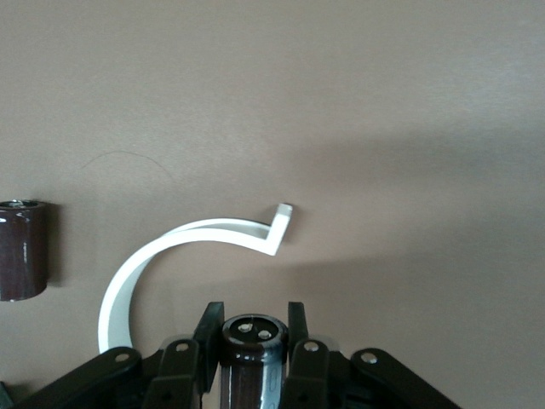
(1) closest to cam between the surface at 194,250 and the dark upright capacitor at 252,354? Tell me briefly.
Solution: It's the dark upright capacitor at 252,354.
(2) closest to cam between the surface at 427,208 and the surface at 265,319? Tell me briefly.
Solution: It's the surface at 265,319.
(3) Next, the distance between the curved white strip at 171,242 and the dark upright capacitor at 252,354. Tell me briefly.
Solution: 9.5 cm or so.
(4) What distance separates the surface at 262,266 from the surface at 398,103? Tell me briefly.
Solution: About 13.1 cm apart.
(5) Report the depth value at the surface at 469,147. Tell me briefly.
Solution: Somewhere near 19.4 cm.
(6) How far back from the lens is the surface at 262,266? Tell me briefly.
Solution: Roughly 21.8 cm.
